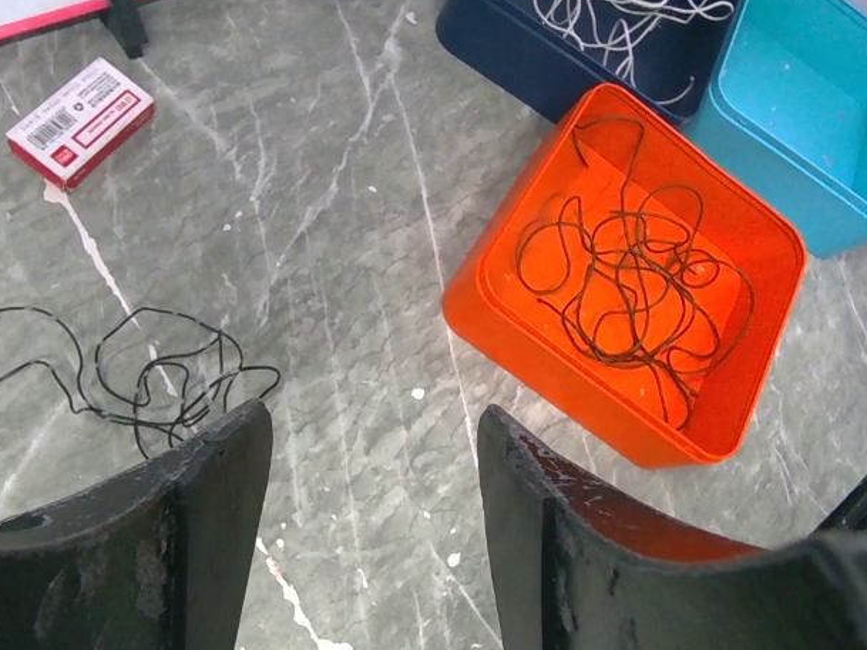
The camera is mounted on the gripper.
**remaining end effector advance to the dark blue bin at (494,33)? Tell me briefly.**
The dark blue bin: 32.8 centimeters.

**What's the lateral misalignment of the dark blue bin relative to the jaws? Tell me briefly.**
It comes to 6.6 centimeters right.

